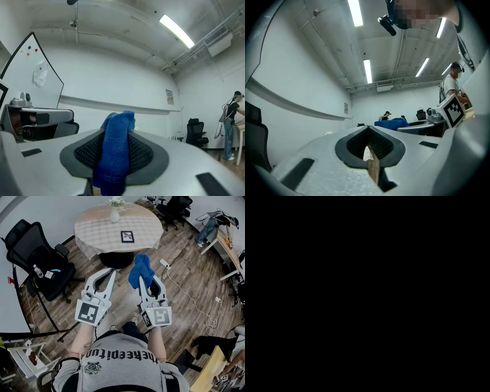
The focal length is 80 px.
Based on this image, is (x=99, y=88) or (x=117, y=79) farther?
(x=117, y=79)

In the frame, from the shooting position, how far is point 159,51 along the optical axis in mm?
2018

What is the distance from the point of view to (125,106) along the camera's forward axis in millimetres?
1879

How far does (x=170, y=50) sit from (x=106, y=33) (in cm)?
200.3

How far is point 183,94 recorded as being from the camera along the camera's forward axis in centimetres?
248.9

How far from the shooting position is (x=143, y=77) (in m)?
2.141

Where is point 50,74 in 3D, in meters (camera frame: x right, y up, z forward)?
(-0.950, 0.295, 0.729)

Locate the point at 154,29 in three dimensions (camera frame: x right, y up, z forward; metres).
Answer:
(0.831, 1.706, 1.411)

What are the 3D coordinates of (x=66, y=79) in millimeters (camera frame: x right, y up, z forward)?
(-1159, 377, 1314)

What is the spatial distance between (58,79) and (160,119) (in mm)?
2687

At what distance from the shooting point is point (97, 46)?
5.862ft

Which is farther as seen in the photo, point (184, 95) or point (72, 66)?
point (184, 95)

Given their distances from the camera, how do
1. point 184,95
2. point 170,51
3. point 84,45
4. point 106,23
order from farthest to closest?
point 184,95 > point 170,51 > point 84,45 > point 106,23

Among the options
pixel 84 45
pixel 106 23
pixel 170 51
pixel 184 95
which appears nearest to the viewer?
pixel 106 23

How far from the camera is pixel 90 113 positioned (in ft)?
5.026

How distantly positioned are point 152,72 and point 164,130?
1874mm

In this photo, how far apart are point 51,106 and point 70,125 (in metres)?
0.425

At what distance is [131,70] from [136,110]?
1091mm

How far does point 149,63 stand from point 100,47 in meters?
1.687

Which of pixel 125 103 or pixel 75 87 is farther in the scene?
pixel 125 103

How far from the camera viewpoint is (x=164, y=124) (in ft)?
7.210

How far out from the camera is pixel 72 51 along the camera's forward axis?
4.857 ft

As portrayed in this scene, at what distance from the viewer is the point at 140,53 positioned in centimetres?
204.4
